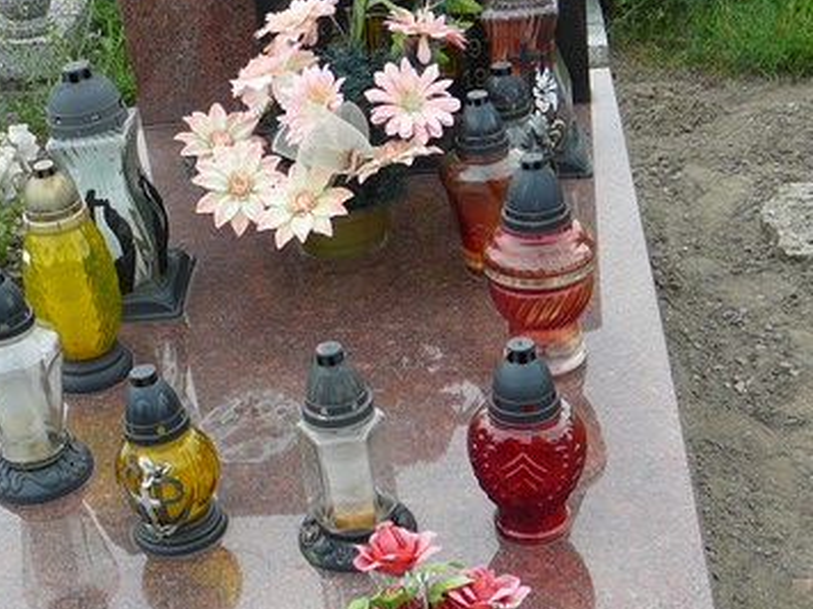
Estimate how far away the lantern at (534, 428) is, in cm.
160.2
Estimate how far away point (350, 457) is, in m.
1.568
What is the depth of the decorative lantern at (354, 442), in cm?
163.6
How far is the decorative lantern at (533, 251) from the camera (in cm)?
189.8
